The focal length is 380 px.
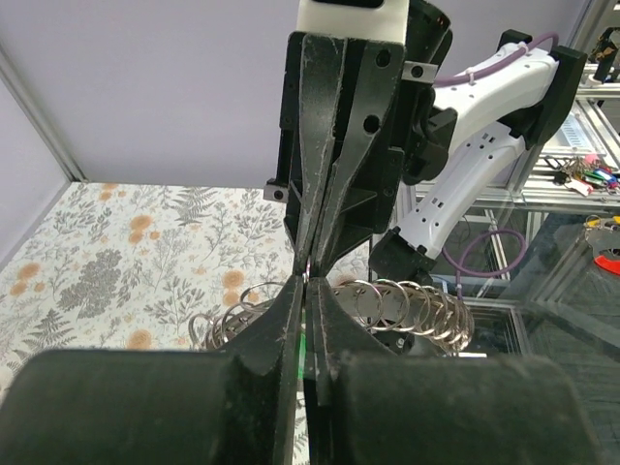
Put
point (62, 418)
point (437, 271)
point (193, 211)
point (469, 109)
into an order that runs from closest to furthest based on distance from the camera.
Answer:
point (62, 418) → point (469, 109) → point (437, 271) → point (193, 211)

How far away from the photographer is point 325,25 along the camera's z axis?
0.607 feet

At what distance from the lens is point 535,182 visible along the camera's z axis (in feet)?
2.683

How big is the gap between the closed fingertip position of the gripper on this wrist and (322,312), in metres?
0.048

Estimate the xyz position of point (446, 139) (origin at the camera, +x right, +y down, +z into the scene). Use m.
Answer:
(0.121, -0.088, 0.338)

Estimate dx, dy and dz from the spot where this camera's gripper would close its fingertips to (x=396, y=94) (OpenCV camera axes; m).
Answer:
(0.045, -0.088, 0.033)

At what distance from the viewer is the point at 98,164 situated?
0.904m

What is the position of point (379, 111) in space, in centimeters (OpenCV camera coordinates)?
(3.1, -5.8, 17.3)

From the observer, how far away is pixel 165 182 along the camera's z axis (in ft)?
3.037

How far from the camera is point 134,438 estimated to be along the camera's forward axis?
0.095 feet

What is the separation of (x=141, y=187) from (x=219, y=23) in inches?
16.29

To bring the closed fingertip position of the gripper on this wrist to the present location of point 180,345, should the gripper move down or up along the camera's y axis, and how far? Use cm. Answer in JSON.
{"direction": "down", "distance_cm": 15.4}

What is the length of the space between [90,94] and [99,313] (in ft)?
1.475

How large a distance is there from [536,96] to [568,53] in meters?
0.047

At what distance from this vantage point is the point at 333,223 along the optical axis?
0.507ft

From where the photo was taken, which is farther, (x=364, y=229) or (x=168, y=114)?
(x=168, y=114)

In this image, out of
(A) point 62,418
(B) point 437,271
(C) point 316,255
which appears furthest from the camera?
(B) point 437,271

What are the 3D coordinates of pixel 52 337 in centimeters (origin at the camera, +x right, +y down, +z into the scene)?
(-43.2, 16.6, 61.9)

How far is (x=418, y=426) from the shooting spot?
0.030 metres

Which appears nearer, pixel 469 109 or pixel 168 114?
pixel 469 109

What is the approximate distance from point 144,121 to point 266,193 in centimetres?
69.3

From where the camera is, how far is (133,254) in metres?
0.732

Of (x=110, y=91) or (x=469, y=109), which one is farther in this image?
(x=110, y=91)

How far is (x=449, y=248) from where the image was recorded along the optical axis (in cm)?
73.3

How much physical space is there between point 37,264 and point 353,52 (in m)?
0.792

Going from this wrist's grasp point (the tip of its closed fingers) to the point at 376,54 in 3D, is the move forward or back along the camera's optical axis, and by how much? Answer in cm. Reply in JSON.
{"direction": "forward", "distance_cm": 2.6}

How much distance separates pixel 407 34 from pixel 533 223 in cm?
68.8
